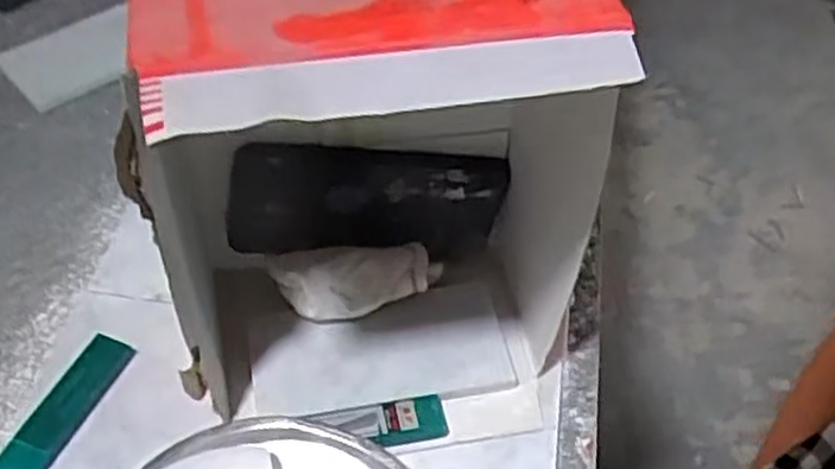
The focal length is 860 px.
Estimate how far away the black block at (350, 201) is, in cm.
50.6
